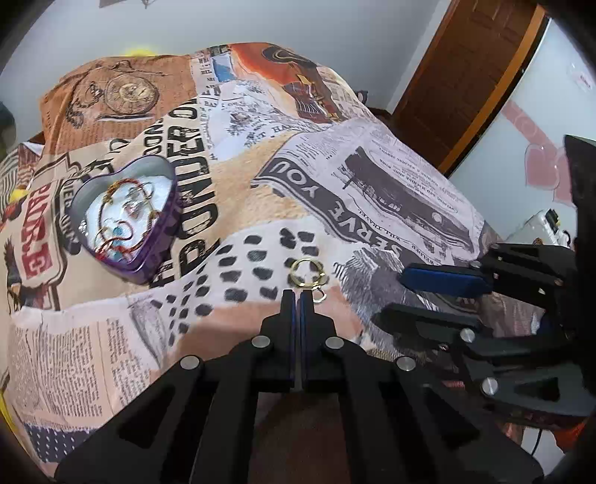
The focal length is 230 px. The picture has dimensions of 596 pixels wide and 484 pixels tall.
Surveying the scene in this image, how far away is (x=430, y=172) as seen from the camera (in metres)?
0.275

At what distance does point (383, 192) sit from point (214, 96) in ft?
0.901

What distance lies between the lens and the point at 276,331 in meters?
0.086

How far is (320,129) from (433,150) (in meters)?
1.755

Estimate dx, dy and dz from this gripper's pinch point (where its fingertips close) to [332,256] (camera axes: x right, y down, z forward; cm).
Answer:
(2.1, -2.5, 0.9)

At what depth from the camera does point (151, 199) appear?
142mm

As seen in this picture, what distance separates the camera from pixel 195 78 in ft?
1.368

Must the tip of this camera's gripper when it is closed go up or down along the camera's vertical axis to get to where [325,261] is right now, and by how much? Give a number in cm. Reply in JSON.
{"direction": "up", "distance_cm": 2.2}

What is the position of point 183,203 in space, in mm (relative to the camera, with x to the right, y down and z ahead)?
(-100, -32, 180)

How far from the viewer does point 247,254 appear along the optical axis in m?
0.125

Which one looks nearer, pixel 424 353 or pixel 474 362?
pixel 474 362

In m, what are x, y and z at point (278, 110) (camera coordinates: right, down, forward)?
(-0.031, -0.204, 0.317)

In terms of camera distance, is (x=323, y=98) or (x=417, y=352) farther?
(x=323, y=98)

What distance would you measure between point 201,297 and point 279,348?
57 millimetres

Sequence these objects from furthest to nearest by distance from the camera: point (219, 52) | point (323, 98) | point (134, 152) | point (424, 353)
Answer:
point (219, 52) → point (323, 98) → point (134, 152) → point (424, 353)

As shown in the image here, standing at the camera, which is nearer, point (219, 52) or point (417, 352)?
point (417, 352)

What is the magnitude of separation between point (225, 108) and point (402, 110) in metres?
2.012

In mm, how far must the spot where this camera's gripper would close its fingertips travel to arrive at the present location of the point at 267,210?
59

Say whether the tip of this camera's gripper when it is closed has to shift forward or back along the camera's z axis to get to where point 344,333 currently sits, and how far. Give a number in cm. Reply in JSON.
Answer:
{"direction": "back", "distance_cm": 2.1}

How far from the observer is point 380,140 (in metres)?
0.292

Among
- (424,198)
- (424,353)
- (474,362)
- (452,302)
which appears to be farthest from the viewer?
(424,198)

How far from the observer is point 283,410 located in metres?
0.080

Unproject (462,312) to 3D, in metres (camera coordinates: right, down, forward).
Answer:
(0.117, 0.052, 0.128)

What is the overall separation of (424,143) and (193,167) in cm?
196.4

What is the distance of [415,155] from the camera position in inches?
11.53

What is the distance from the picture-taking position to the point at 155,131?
0.201 metres

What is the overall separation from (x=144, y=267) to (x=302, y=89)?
0.488 m
